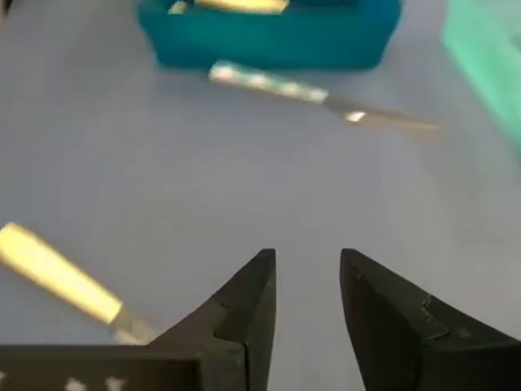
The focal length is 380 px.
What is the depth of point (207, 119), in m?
0.349
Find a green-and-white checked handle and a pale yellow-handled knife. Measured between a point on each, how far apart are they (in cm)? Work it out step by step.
Green-and-white checked handle: pixel (230, 74), depth ≈ 38.0 cm
Pale yellow-handled knife: pixel (21, 248), depth ≈ 25.7 cm
Gap in the image plane ≈ 20.7 cm
Depth gap = 38.0 − 25.7 = 12.3 cm
Straight-line distance = √(gap in the image plane² + depth gap²) = √(20.7² + 12.3²) = 24.1 cm
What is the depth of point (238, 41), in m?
0.375
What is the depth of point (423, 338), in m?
0.062
